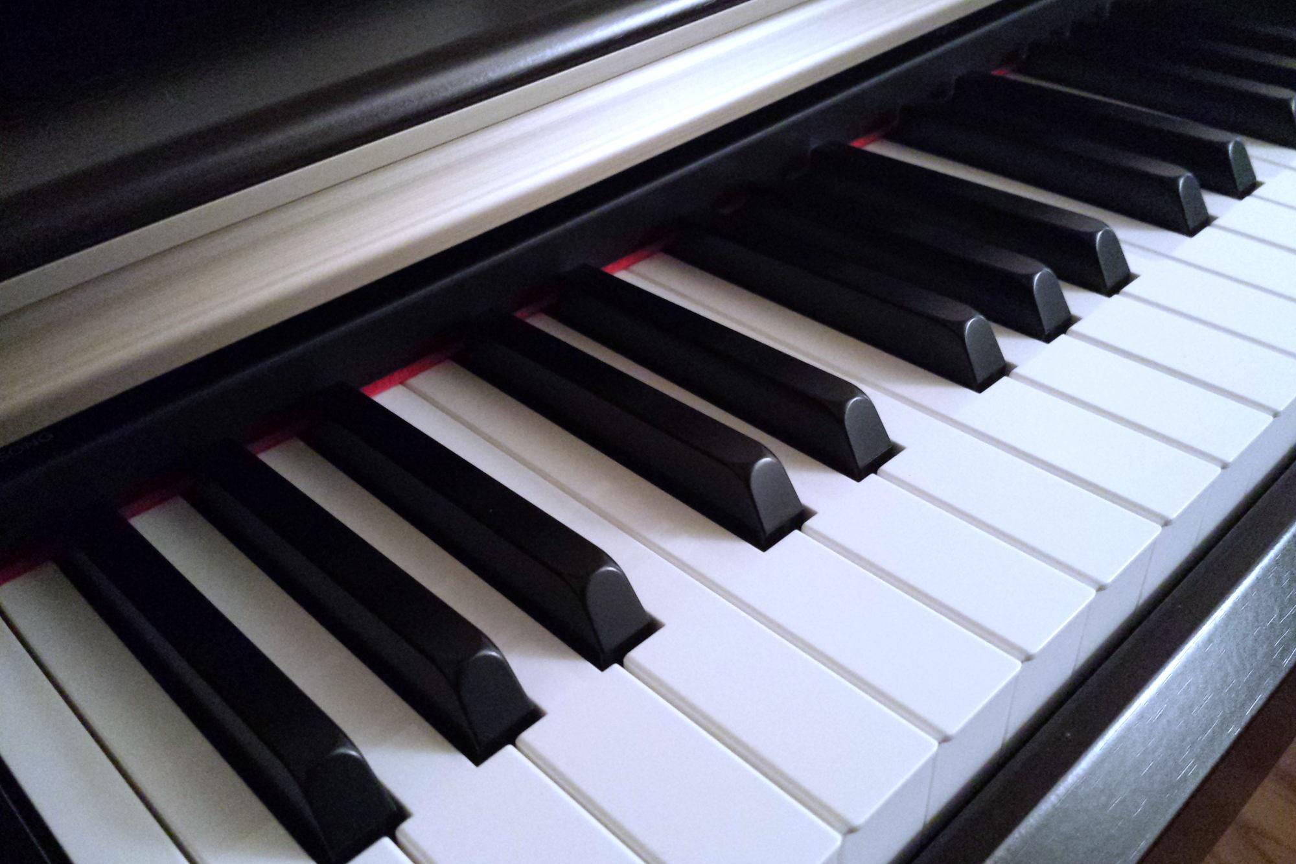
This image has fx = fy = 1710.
Question: what depth is the black key at pixel column 486, row 525 at
Answer: 0.329m

Question: What is the distance between the white key at pixel column 775, row 586 and the black key at pixel column 486, row 525, measured point to point?
Answer: 0.056m

Question: From where this photo was taken, how far away is the white key at pixel column 775, row 586?
Answer: 0.324m

